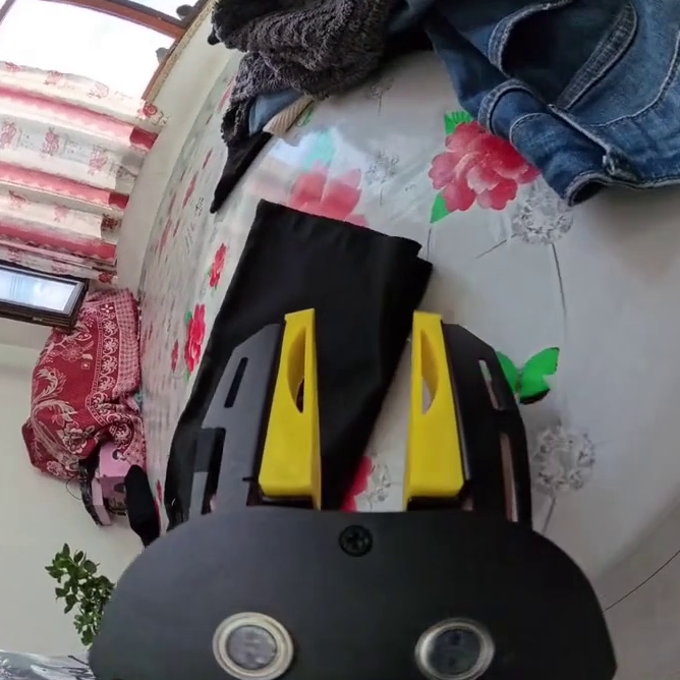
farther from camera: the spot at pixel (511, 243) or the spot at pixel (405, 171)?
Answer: The spot at pixel (405, 171).
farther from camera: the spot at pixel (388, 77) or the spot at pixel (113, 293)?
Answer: The spot at pixel (113, 293).
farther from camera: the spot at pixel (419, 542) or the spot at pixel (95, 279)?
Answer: The spot at pixel (95, 279).
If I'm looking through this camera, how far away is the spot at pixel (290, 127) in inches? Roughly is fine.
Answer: 14 inches.
